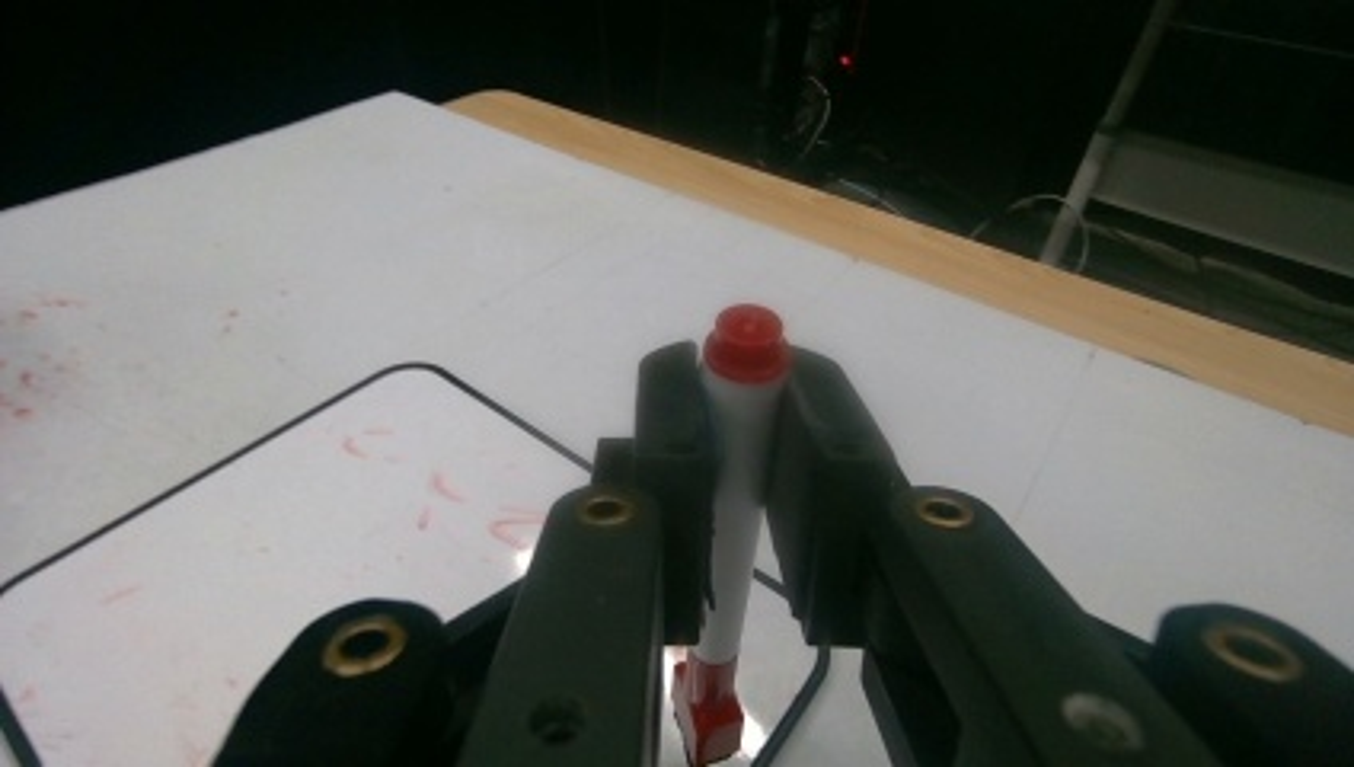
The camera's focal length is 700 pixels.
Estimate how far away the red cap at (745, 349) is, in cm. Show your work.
Actual size ≈ 1.0 cm
Edges: (745, 305), (745, 381)
Apparent size = 381 - 305 = 76 px
Distance from the camera = focal length · actual size / apparent size = 700 · 1.0 / 76 = 9.2 cm
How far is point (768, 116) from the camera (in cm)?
166.2
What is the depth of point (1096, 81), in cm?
132.5
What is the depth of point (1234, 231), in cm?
129.6
